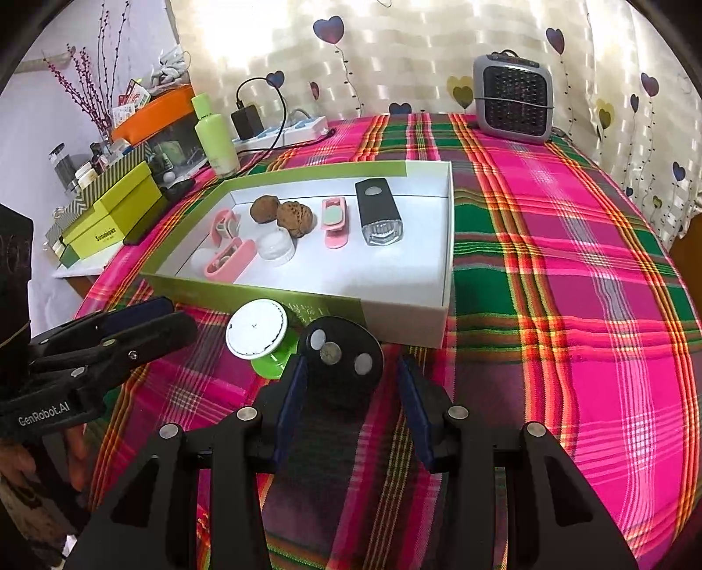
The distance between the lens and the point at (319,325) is 0.122 m.
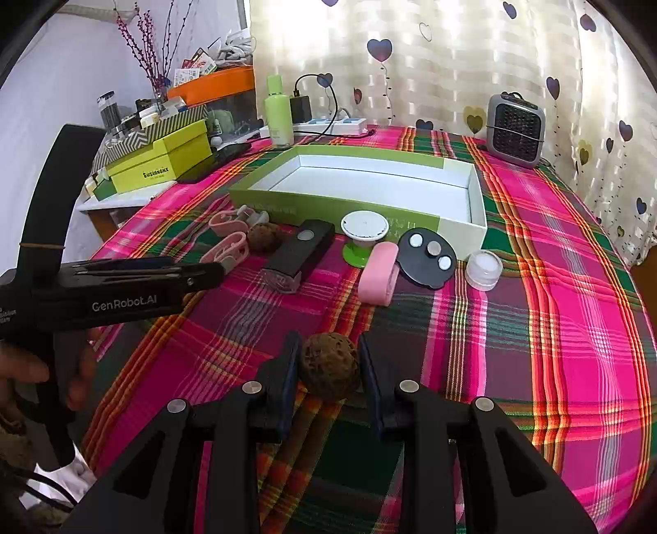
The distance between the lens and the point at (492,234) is 0.201 m.
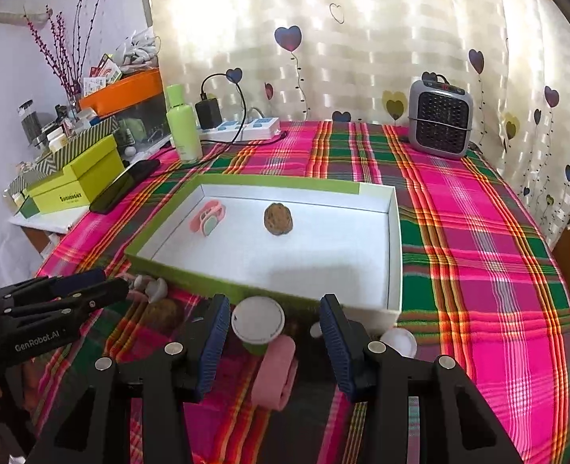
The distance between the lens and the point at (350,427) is 0.112 m.
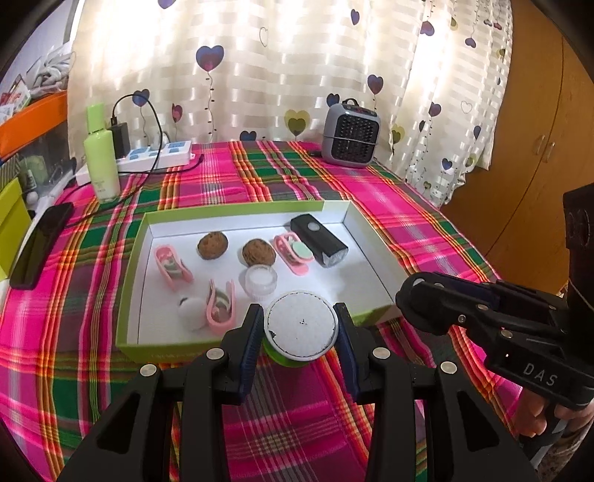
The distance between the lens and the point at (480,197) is 0.759 m.
